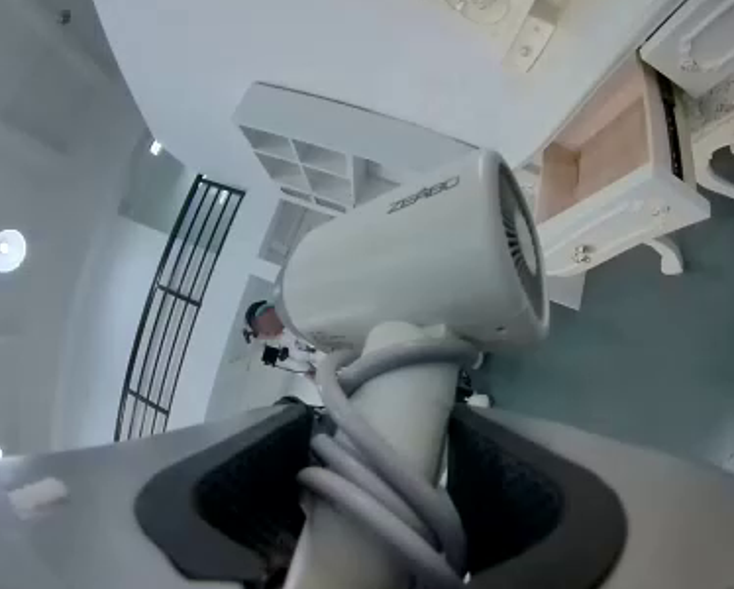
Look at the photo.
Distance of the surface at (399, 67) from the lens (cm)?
about 89.7cm
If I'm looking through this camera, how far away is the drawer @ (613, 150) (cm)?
about 40.2cm
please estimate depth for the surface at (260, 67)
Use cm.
about 110.6cm
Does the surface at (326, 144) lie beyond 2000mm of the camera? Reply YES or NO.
NO
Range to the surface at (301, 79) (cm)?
about 113.1cm
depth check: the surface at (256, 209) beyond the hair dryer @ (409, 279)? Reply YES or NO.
YES
